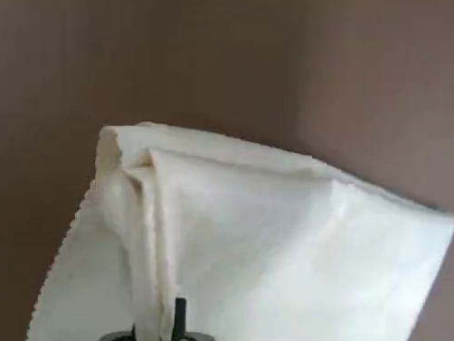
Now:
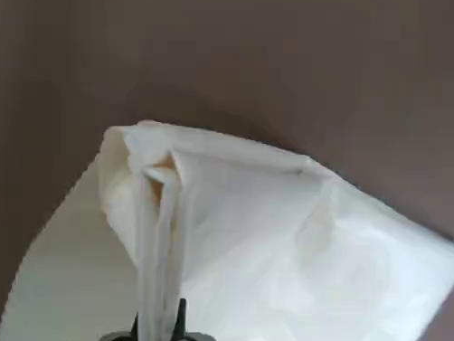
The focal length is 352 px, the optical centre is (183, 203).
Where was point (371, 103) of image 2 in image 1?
[426, 136]
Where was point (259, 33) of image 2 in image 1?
[341, 95]
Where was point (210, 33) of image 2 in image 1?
[302, 102]
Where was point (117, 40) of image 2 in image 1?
[221, 126]
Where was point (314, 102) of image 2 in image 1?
[386, 146]
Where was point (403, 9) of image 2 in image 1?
[447, 51]
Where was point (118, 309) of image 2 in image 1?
out of view
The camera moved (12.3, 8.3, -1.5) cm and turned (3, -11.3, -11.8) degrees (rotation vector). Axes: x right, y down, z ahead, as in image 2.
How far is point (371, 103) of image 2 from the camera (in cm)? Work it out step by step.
Same point in image 1: (426, 136)
Lens distortion: small
With the camera's turn undone = (426, 136) rotated by (-3, 11.3, 11.8) degrees = (553, 212)
Parallax in x = 553 - 371 = 182 px
Pixels from centre = 553 - 183 = 370 px
Depth = (focal length * move right - pixels from centre * move ahead) / parallax = (352 * 12.3 - 370 * (-1.5)) / 182 = (4329.6 - (-555)) / 182 = 4884.6 / 182 = 26.8 cm
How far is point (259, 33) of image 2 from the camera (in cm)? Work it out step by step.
Same point in image 1: (341, 95)
Lens distortion: small
With the camera's turn undone = (341, 95) rotated by (-3, 11.3, 11.8) degrees = (451, 148)
Parallax in x = 451 - 259 = 192 px
Pixels from centre = 451 - 183 = 268 px
Depth = (focal length * move right - pixels from centre * move ahead) / parallax = (352 * 12.3 - 268 * (-1.5)) / 192 = (4329.6 - (-402)) / 192 = 4731.6 / 192 = 24.6 cm
